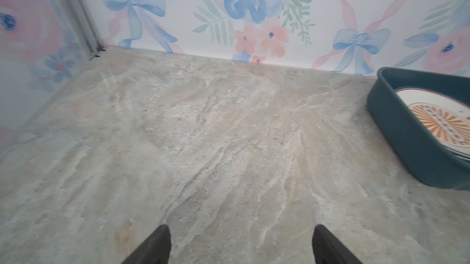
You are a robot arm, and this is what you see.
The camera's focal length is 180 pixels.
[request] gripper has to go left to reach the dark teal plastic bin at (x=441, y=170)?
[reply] No.
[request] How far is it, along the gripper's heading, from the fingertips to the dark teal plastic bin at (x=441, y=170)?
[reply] 14.1cm.
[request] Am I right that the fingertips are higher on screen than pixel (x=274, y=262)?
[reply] Yes.
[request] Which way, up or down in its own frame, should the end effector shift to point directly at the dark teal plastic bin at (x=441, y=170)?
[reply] Down.
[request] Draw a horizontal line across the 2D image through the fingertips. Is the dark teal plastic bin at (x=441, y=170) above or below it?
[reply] Above.
